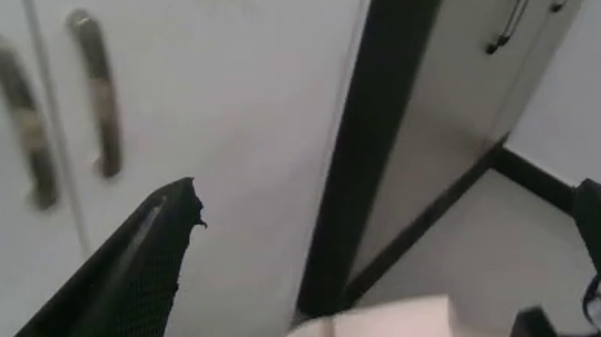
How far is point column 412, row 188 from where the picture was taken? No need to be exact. Somewhere near 85 centimeters.
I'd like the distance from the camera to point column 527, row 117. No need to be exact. 130 centimeters, roughly.
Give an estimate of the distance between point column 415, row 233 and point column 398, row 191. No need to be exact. 35 centimeters or so.
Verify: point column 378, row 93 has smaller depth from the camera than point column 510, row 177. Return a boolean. True
